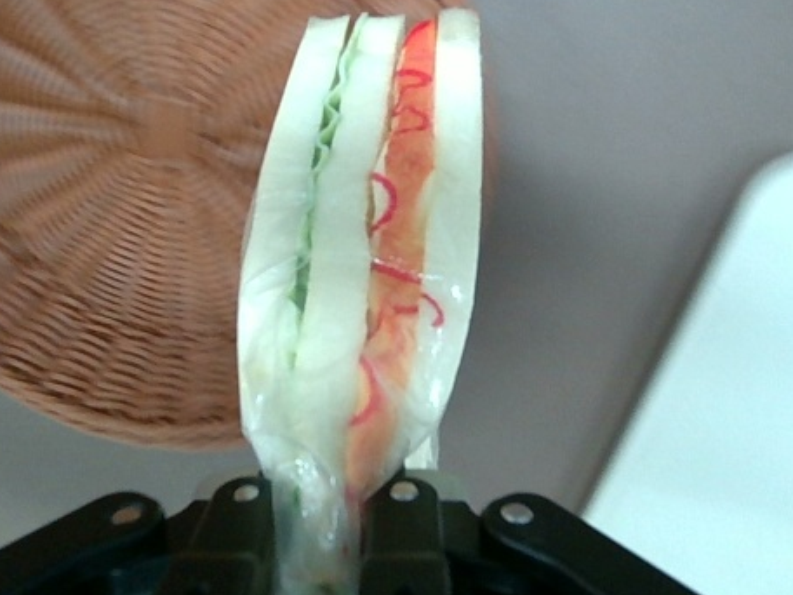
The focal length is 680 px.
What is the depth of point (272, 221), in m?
0.152
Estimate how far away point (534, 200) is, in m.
0.329
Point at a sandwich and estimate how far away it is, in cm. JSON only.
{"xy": [366, 267], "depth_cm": 14.4}
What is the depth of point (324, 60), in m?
0.180
